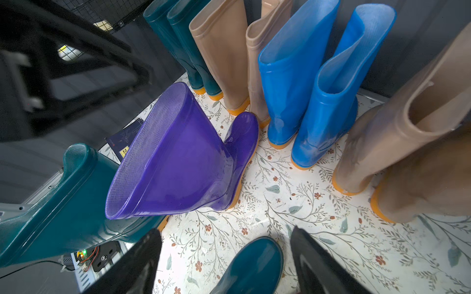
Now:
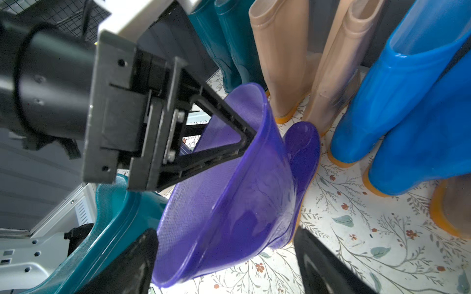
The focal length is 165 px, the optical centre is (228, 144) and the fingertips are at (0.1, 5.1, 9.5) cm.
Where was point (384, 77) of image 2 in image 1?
[265, 78]
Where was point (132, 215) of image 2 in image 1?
[89, 172]
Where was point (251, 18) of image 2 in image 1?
[191, 30]
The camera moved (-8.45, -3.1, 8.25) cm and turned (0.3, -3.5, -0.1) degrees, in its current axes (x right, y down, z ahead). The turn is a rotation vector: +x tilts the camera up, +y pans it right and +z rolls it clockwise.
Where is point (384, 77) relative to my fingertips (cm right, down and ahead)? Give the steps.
Same point in image 1: (265, 78)
Lens distortion: small
With the camera's turn undone = (265, 78) rotated by (-0.3, 3.5, 0.1) degrees = (276, 78)
Parallax in x = 276 - 384 = -108 px
Pixels from centre = 276 - 228 = 48 px
Depth = (focal length · move right - pixels from centre · move ahead) / parallax = (165 · (-8.45) - 48 · 8.25) / (-108) = (-1394.25 - 396) / (-108) = -1790.25 / (-108) = 16.6 cm
Right of the camera ≈ 15.8 cm
Down from the camera ≈ -6.3 cm
From the fingertips = (right, down, depth) - fingertips = (15.8, -6.3, 16.6) - (0.1, 5.1, 9.5) = (15.7, -11.4, 7.1) cm
Between the fingers? no
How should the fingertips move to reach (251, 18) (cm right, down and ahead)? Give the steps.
Same point in image 1: (191, 30)
Lens distortion: small
With the camera's turn undone = (191, 30) rotated by (-0.3, 3.5, 0.1) degrees = (202, 33)
Parallax in x = 202 - 251 = -49 px
Pixels from centre = 202 - 228 = -26 px
Depth = (focal length · move right - pixels from centre · move ahead) / parallax = (165 · (-8.45) - (-26) · 8.25) / (-49) = (-1394.25 - (-214.5)) / (-49) = -1179.75 / (-49) = 24.1 cm
Right of the camera ≈ 3.5 cm
Down from the camera ≈ -17.2 cm
From the fingertips = (right, down, depth) - fingertips = (3.5, -17.2, 24.1) - (0.1, 5.1, 9.5) = (3.4, -22.3, 14.6) cm
Between the fingers? no
